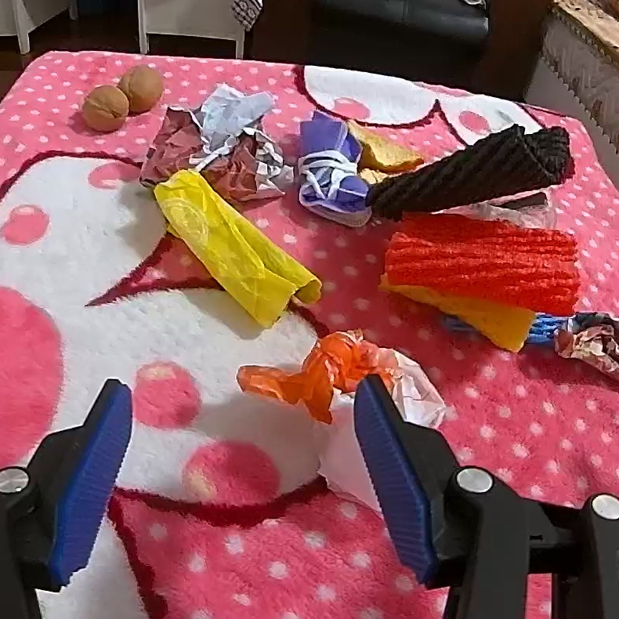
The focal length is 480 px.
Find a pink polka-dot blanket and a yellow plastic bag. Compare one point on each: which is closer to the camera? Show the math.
Pink polka-dot blanket: pixel (242, 614), depth ≈ 12.8 cm
Yellow plastic bag: pixel (255, 271), depth ≈ 21.1 cm
Depths: 12.8 < 21.1
Closer to the camera: pink polka-dot blanket
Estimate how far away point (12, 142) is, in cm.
30.0
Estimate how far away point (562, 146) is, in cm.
19.7
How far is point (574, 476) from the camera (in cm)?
16.4
